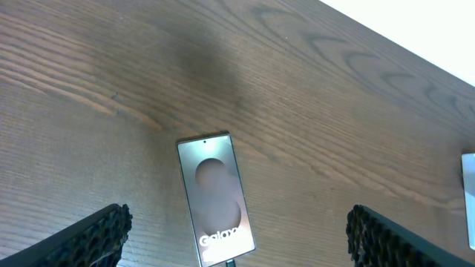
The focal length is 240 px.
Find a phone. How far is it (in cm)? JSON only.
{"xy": [210, 173], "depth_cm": 32.4}
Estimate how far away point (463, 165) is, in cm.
54.7
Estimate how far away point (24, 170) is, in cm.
25.8
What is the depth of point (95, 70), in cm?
30.6
